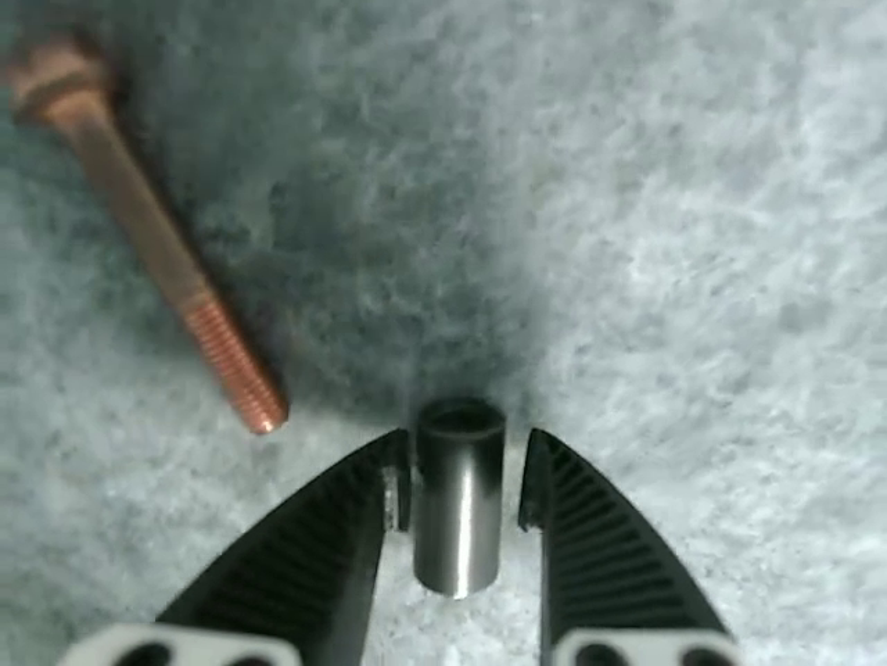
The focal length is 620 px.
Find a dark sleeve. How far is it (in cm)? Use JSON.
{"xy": [460, 512], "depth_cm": 11.1}
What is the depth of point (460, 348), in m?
0.122
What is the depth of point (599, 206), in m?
0.116
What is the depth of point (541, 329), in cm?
12.2
